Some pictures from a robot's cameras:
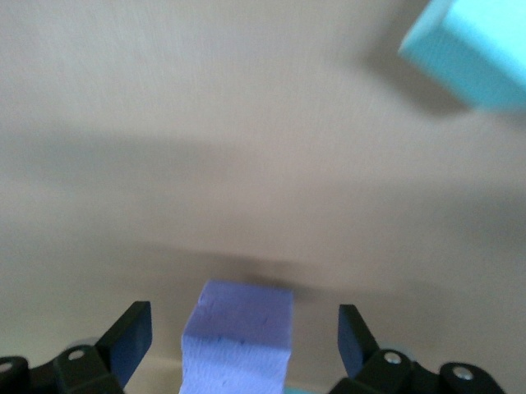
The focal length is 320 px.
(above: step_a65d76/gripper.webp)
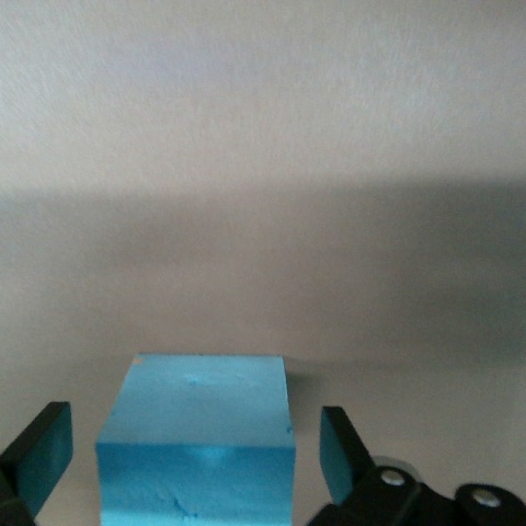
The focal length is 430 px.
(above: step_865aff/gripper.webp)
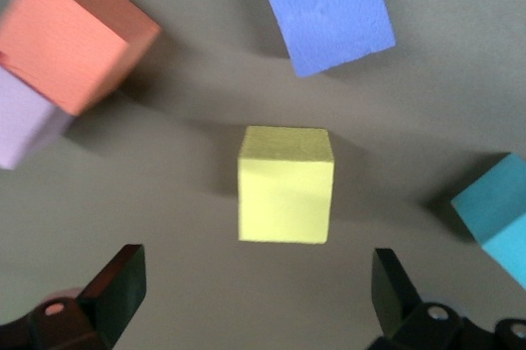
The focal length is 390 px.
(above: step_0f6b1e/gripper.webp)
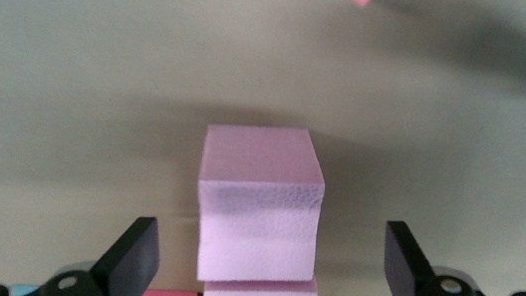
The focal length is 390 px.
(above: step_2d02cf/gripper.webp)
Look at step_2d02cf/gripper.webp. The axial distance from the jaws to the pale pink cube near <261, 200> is 1.5 cm.
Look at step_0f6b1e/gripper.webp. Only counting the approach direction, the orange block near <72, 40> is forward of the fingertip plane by 5.9 cm.
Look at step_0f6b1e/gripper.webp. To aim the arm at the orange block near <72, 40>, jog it 10.8 cm to the left and 10.3 cm up.
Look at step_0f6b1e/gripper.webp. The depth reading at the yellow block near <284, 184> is 24.2 cm.
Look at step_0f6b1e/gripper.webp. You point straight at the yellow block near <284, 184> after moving 1.1 cm to the right and 1.7 cm up.
